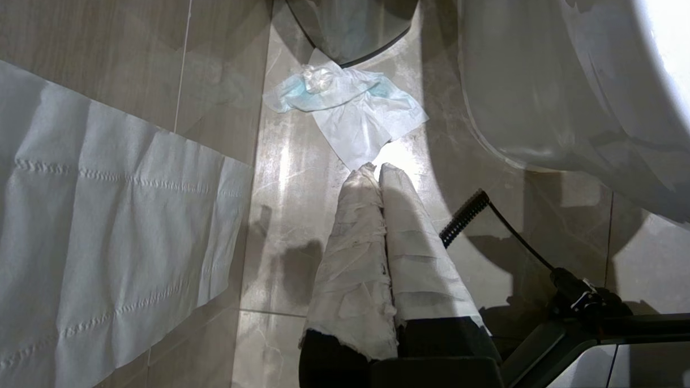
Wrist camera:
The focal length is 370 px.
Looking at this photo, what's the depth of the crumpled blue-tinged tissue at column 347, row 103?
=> Approximately 63.4 cm
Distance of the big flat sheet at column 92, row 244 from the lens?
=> Approximately 13.0 cm
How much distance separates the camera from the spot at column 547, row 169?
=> Approximately 63.3 cm
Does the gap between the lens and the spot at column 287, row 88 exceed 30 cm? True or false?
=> True
